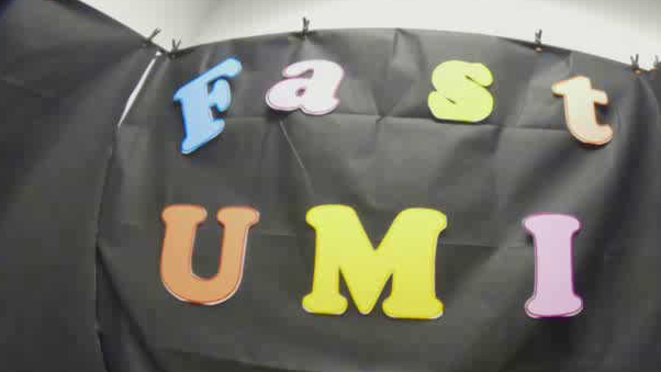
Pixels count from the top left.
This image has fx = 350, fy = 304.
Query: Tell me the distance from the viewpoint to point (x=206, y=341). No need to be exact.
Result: Close to 86 cm.
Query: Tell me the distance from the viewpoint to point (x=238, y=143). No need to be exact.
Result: Close to 108 cm.
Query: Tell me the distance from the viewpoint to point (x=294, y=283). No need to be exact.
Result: Close to 87 cm.
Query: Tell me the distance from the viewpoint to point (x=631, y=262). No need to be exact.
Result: Close to 68 cm.
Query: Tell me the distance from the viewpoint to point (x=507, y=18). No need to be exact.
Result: Close to 108 cm.
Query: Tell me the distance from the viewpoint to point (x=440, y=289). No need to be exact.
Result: Close to 79 cm.
